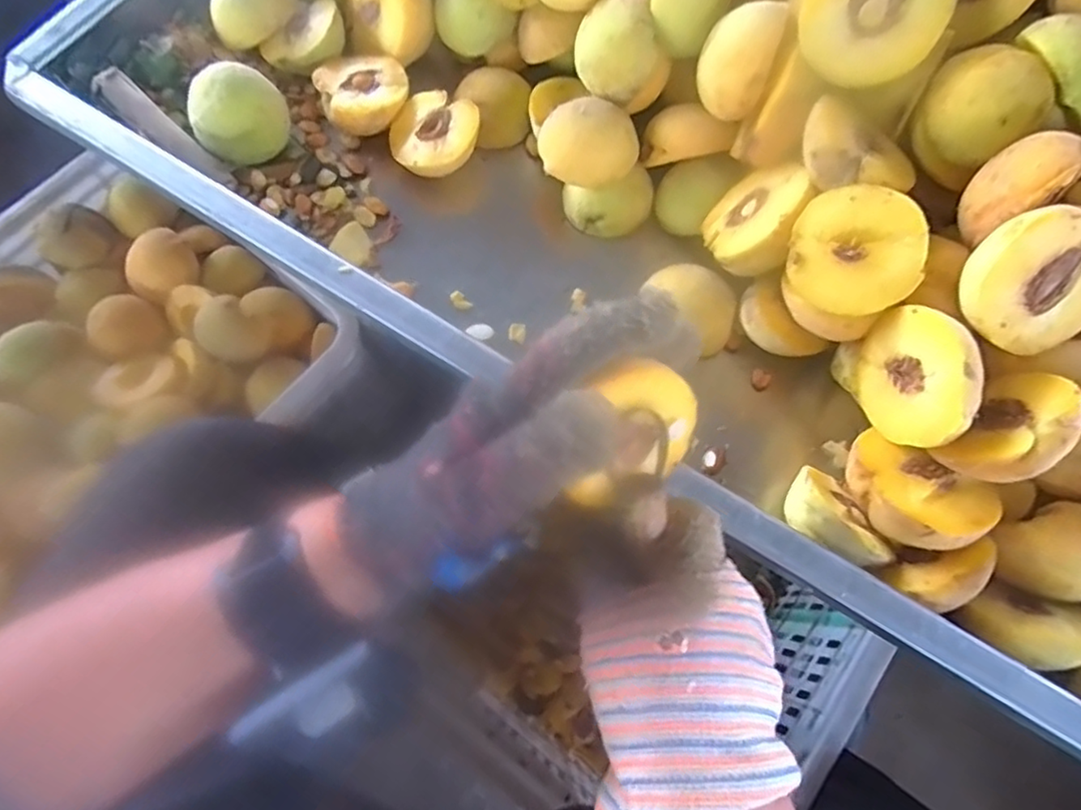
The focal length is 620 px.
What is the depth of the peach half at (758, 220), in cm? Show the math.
Edges: (793, 162), (740, 277)
True span ≈ 7.9 cm
Span in pixels = sqrt((793 - 740)^2 + (277 - 162)^2) = 127 px
Depth = focal length * true span / span in pixels = 620 * 7.9 / 127 = 38.6 cm
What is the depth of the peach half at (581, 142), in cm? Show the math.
Edges: (536, 143), (639, 143)
True span ≈ 6.9 cm
Span in pixels = 639 - 536 = 103 px
Depth = focal length * true span / span in pixels = 620 * 6.9 / 103 = 41.5 cm
